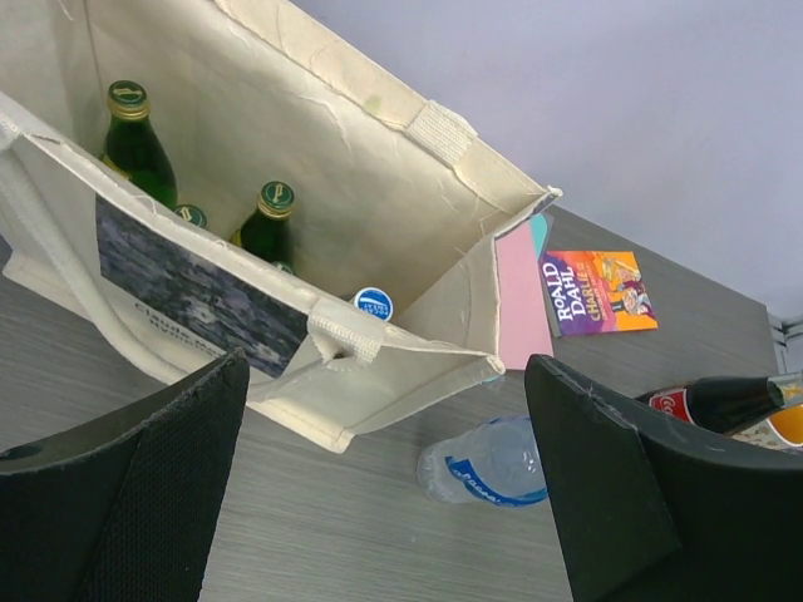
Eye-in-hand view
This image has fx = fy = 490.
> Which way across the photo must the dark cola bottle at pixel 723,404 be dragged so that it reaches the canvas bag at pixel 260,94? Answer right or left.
Left
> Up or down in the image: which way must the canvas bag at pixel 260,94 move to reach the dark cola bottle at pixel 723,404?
Down
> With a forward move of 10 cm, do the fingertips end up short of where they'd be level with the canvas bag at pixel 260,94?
Yes
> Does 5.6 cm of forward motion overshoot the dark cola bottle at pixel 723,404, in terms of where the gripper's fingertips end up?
No
